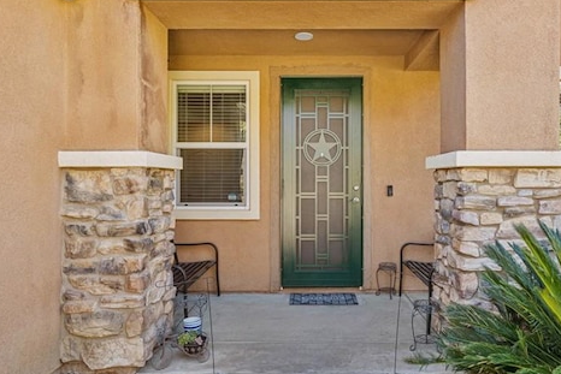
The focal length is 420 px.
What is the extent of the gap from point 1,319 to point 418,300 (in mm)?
3516

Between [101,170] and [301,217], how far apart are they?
2.31 m

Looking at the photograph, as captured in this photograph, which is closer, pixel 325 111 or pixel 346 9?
pixel 346 9

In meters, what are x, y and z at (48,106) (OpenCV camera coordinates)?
(-1.56, -0.55, 2.96)

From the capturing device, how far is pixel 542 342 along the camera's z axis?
1935 mm

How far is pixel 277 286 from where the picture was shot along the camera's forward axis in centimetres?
475

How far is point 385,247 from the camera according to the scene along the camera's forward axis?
15.2 feet

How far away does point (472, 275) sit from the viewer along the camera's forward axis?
2.91 m

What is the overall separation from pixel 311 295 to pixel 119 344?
2150 mm

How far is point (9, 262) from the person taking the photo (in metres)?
2.62

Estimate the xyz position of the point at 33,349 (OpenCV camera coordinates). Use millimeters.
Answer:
(-1565, 1032, 2833)

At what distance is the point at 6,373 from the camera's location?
2.61 metres

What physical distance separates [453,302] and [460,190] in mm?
819

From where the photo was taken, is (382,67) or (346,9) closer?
(346,9)

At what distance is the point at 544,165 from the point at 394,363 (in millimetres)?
1790

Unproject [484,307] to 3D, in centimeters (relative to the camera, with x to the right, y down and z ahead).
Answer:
(145, 85, 290)

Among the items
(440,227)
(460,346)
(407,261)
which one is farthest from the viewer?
(407,261)

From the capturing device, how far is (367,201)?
182 inches

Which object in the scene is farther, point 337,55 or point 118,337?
point 337,55

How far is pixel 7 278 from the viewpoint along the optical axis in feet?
8.55

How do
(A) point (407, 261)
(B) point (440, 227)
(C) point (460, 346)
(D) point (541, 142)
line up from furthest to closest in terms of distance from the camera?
(A) point (407, 261) > (B) point (440, 227) > (D) point (541, 142) > (C) point (460, 346)

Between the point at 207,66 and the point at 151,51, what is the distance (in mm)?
1520

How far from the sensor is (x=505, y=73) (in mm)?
2881
